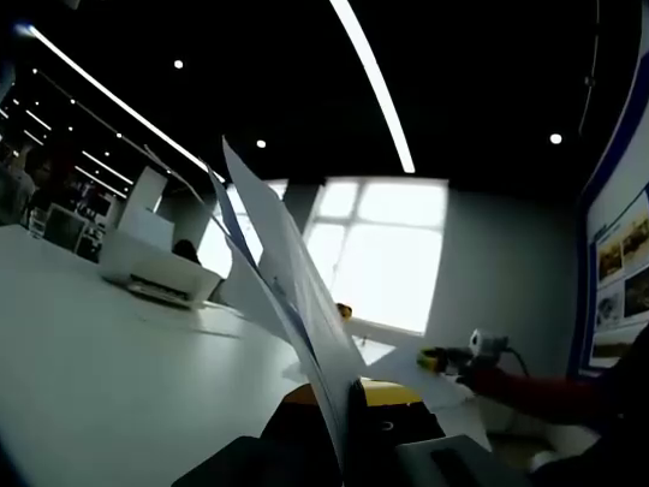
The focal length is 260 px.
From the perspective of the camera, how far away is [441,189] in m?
2.655

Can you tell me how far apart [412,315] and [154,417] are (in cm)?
242.3

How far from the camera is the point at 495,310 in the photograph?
1890 mm

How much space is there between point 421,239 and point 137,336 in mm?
2613

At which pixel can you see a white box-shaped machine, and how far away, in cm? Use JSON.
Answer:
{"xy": [161, 272], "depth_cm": 67.0}

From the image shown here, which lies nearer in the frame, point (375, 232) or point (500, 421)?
point (500, 421)

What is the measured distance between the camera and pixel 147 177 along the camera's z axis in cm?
434.2

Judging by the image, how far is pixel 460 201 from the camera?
8.151 feet

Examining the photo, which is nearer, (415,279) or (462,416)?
(462,416)

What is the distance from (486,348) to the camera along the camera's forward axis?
40.5 centimetres

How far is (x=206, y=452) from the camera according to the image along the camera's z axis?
0.380ft

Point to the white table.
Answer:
[83,367]

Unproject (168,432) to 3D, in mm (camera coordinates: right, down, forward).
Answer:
(-118, 133, 119)

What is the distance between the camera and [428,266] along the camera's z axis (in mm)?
2390

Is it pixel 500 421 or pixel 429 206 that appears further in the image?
pixel 429 206

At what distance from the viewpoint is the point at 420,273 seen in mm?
2407

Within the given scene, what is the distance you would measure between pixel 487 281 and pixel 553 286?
73.8cm

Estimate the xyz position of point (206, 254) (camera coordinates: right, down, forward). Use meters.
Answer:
(-2.093, 0.163, 4.126)

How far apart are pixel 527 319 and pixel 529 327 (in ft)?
0.281
